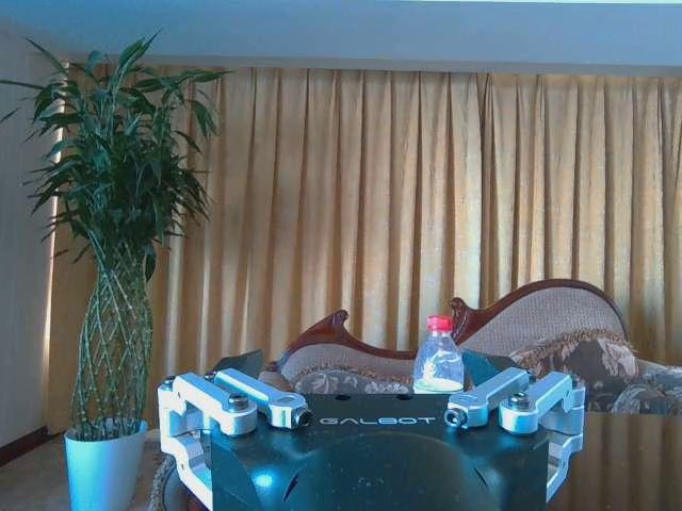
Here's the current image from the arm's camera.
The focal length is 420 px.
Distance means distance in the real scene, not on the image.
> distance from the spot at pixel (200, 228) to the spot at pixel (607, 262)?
99.6 in
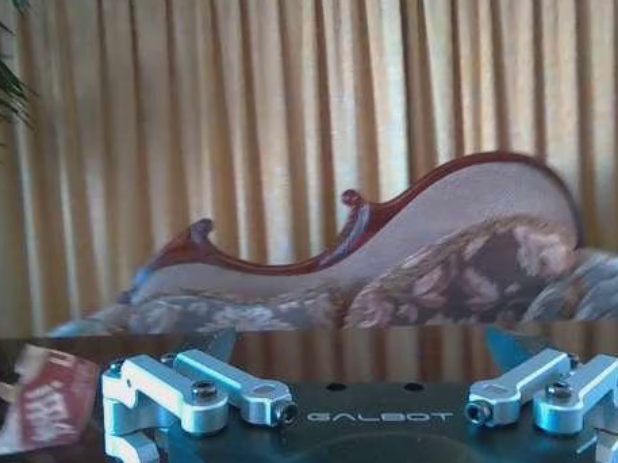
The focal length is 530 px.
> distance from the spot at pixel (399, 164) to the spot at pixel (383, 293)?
34.7 in
